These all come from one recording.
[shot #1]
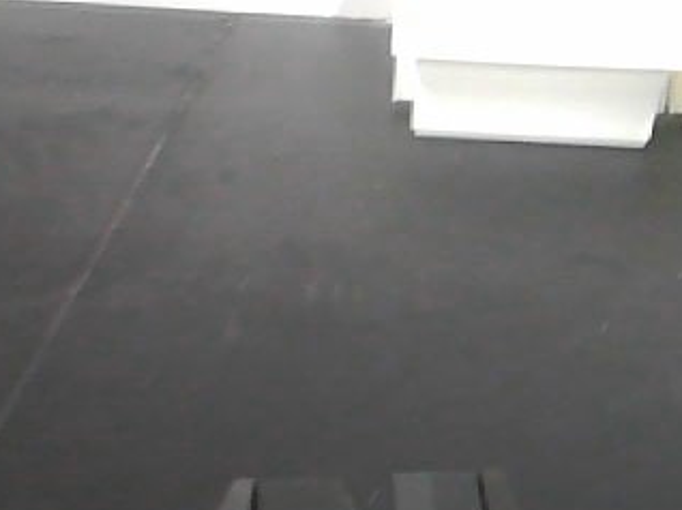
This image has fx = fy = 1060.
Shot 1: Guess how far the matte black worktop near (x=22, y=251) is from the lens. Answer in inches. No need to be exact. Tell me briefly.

The depth of the matte black worktop near (x=22, y=251) is 18 in.

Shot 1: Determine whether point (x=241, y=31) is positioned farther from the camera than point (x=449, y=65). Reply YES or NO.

YES

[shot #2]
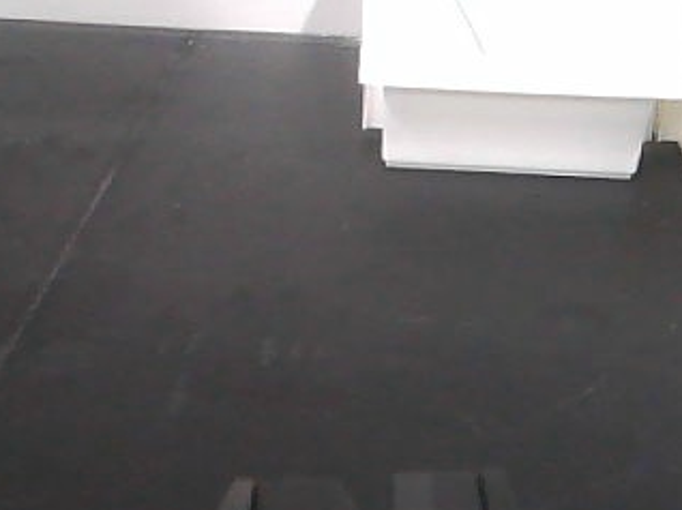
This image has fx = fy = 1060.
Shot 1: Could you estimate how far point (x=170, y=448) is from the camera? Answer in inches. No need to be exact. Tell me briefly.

Looking through the camera, point (x=170, y=448) is about 14 in away.

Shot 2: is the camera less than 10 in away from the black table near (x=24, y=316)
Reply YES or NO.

NO

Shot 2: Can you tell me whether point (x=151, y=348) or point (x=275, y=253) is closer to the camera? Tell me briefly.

Point (x=151, y=348) and point (x=275, y=253) differ in depth, and the closer of them is point (x=151, y=348).

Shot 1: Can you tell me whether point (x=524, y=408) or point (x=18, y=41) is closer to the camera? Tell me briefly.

From the camera's viewpoint, the closer of point (x=524, y=408) and point (x=18, y=41) is point (x=524, y=408).

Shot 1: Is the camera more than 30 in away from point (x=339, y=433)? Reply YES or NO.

NO

